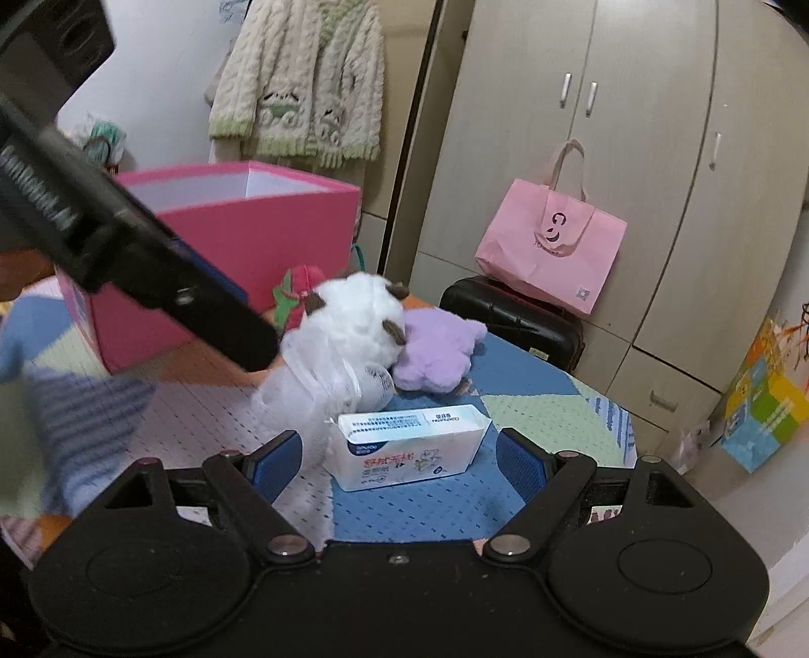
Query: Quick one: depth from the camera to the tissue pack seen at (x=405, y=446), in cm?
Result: I'd say 18.7 cm.
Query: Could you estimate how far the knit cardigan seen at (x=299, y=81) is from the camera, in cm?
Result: I'd estimate 84.9 cm.
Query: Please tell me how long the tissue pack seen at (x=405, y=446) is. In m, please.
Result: 0.087 m end to end.
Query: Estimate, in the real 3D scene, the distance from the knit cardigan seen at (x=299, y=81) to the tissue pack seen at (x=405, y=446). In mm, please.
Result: Straight line: 1092 mm.
